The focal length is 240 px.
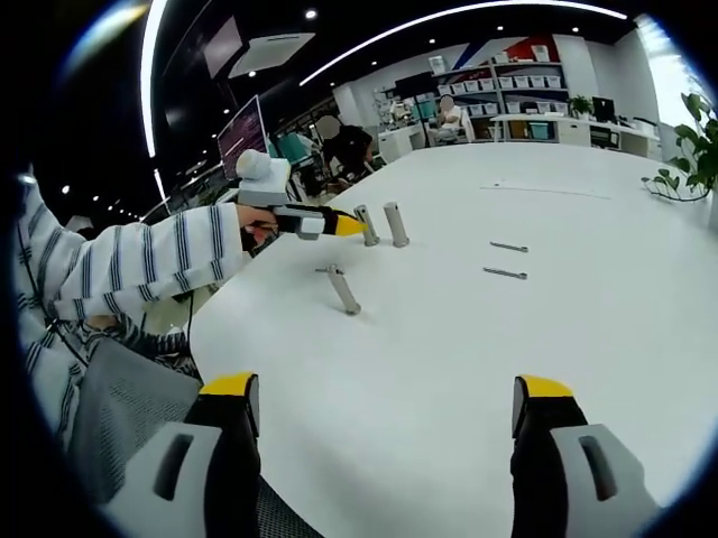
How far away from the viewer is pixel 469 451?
0.378 feet

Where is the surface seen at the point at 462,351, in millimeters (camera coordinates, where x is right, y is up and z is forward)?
(73, -65, 182)

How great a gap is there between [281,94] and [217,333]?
1.892 metres

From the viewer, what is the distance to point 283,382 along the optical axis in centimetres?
21.0

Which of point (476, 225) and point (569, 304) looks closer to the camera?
point (569, 304)

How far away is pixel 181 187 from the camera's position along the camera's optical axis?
3.701 meters

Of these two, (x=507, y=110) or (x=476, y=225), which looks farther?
(x=507, y=110)

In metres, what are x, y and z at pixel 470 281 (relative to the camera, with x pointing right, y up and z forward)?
(0.103, -0.009, 0.243)

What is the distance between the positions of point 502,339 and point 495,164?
573 mm

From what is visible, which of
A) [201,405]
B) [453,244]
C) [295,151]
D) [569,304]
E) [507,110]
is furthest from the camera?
[507,110]

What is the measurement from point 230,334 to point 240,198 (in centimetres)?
20.1

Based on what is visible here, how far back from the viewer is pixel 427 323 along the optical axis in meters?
0.219

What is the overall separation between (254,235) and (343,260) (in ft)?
0.468

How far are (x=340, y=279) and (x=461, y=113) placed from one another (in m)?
4.468

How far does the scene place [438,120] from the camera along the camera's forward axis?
3426 millimetres

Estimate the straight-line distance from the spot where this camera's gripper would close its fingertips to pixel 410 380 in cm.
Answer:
6.2

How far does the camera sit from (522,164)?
19.96 inches

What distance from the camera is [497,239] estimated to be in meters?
0.287

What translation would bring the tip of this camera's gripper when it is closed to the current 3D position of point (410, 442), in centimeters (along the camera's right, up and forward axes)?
(2.1, -5.6, 1.0)

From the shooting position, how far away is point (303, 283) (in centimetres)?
35.3

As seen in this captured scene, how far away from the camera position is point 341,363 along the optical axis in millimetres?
212

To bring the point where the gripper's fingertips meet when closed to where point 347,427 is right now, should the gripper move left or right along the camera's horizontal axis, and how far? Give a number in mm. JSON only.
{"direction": "left", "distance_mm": 26}

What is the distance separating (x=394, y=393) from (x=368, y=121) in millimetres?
6311

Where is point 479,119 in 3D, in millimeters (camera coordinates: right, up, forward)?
(2219, 3283, 3910)

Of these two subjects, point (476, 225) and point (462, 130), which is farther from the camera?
point (462, 130)

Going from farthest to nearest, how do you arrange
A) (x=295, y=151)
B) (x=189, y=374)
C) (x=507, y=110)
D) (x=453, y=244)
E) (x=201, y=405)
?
(x=507, y=110) → (x=295, y=151) → (x=189, y=374) → (x=453, y=244) → (x=201, y=405)

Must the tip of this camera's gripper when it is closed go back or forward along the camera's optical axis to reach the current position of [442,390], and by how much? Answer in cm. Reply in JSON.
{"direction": "forward", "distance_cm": 3.5}
